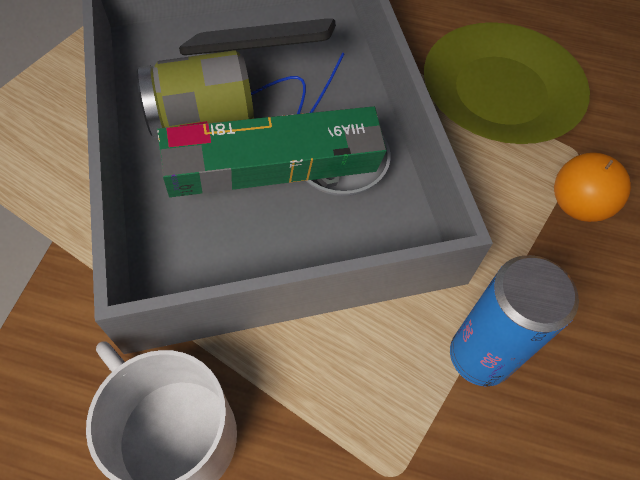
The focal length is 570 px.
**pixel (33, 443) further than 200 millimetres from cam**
Yes

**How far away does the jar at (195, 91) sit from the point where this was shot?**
Approximately 514 millimetres.

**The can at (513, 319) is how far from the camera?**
Its depth is about 350 millimetres.

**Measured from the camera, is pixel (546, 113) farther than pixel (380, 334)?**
Yes

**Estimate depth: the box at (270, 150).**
The box at (270, 150) sits about 481 millimetres away.

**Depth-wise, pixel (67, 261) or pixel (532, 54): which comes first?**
Pixel (67, 261), I think.

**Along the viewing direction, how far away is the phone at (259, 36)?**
Somewhere near 547 millimetres.

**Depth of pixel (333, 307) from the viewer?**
It's about 481 millimetres away.

